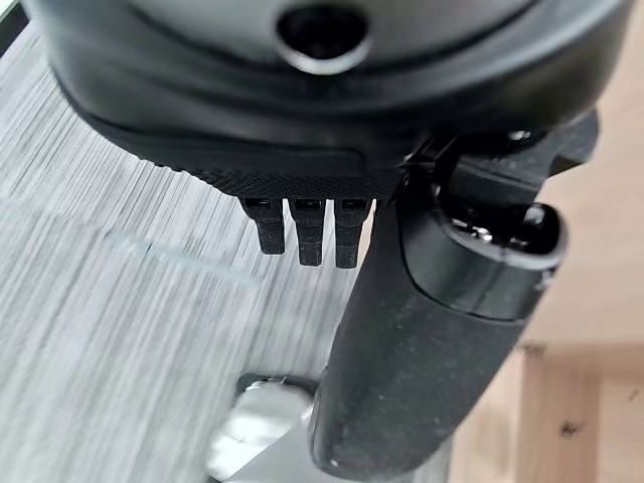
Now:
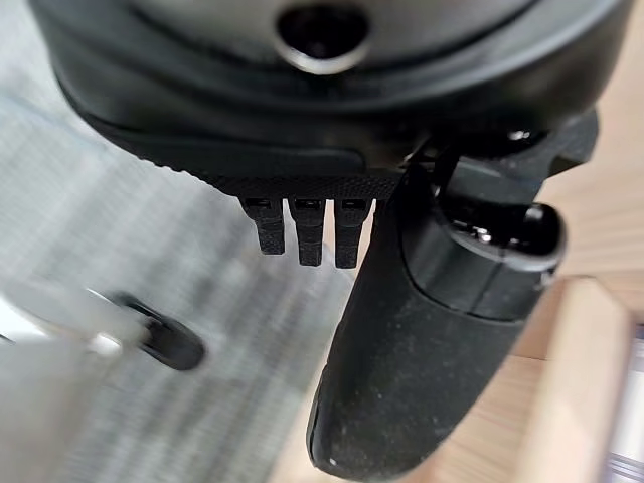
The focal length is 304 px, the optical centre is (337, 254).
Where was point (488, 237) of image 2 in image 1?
on the gripper
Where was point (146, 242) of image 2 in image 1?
[313, 342]
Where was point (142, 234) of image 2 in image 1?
[309, 337]
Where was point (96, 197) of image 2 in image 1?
[274, 316]
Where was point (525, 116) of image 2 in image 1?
on the gripper
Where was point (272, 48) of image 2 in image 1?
on the gripper
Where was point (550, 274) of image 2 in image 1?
on the gripper
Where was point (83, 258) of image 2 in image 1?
[275, 364]
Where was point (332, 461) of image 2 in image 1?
on the gripper
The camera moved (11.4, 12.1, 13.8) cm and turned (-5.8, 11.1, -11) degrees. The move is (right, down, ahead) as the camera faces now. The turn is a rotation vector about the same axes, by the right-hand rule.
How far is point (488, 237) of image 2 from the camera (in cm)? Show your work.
Match in image 1: it moves with the camera, so can't triangulate
Depth by eye: about 5.3 cm
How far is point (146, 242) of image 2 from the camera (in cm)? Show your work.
Match in image 1: (313, 342)
Lens distortion: small
Corrected for the turn = (313, 342) rotated by (5.8, -11.1, 11) degrees = (240, 300)
Parallax in x = 240 - 146 = 94 px
Pixels from centre = 240 - 337 = -97 px
Depth = (focal length * move right - pixels from centre * move ahead) / parallax = (304 * 11.4 - (-97) * 13.8) / 94 = (3465.6 - (-1338.6)) / 94 = 4804.2 / 94 = 51.1 cm
